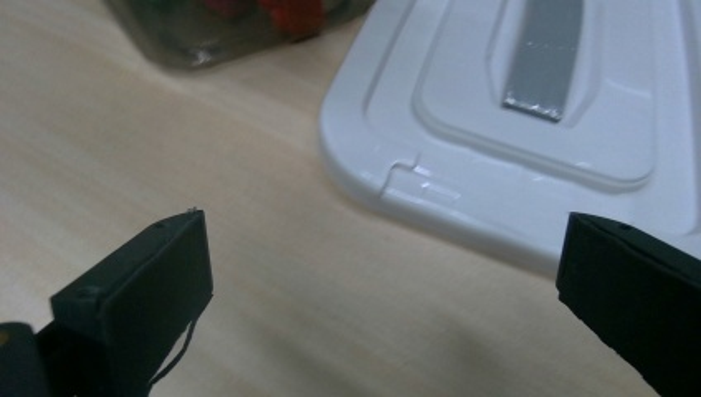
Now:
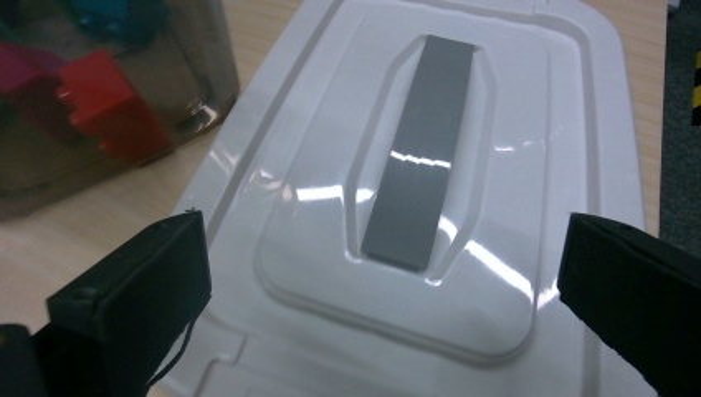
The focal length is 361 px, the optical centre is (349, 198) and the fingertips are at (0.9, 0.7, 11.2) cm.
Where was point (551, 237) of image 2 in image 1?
[663, 106]
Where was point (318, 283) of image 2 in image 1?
[469, 121]
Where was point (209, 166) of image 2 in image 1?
[359, 45]
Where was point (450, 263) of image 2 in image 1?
[581, 116]
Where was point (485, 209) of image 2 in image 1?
[606, 79]
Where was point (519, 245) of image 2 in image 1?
[638, 106]
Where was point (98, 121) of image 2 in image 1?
out of view
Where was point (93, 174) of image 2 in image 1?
[254, 45]
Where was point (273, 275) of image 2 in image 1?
[433, 110]
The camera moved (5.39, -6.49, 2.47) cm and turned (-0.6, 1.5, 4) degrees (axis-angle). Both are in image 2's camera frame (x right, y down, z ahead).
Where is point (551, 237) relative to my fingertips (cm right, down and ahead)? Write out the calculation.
In image 1: (663, 106)
Lens distortion: small
Without the rotation = (663, 106) rotated by (0.6, -1.5, -4) degrees = (641, 83)
Disparity in y = 83 - 237 = -154 px
Pixels from centre = 83 - 198 = -115 px
Depth = (focal length · move down - pixels from centre · move ahead) / disparity = (361 · (-6.49) - (-115) · 2.47) / (-154) = (-2342.89 - (-284.05)) / (-154) = -2058.84 / (-154) = 13.4 cm
Right of the camera = (x - centre x) · depth / focal length = (551 - 349) · 13.4 / 361 = 7.5 cm
Down from the camera = (y - centre y) · depth / focal length = (237 - 198) · 13.4 / 361 = 1.4 cm
From the fingertips = (right, down, depth) - fingertips = (7.5, 1.4, 13.4) - (0.9, 0.7, 11.2) = (6.6, 0.7, 2.2) cm
If I closed now, would that point be between the fingertips? no
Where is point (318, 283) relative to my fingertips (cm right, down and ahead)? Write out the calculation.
In image 1: (469, 121)
Lens distortion: small
Without the rotation = (469, 121) rotated by (0.6, -1.5, -4) degrees = (453, 110)
Disparity in y = 110 - 283 = -173 px
Pixels from centre = 110 - 198 = -88 px
Depth = (focal length · move down - pixels from centre · move ahead) / disparity = (361 · (-6.49) - (-88) · 2.47) / (-173) = (-2342.89 - (-217.36)) / (-173) = -2125.53 / (-173) = 12.3 cm
Right of the camera = (x - centre x) · depth / focal length = (318 - 349) · 12.3 / 361 = -1.1 cm
Down from the camera = (y - centre y) · depth / focal length = (283 - 198) · 12.3 / 361 = 2.9 cm
From the fingertips = (right, down, depth) - fingertips = (-1.1, 2.9, 12.3) - (0.9, 0.7, 11.2) = (-2.0, 2.2, 1.1) cm
If I closed now, would that point be between the fingertips? no
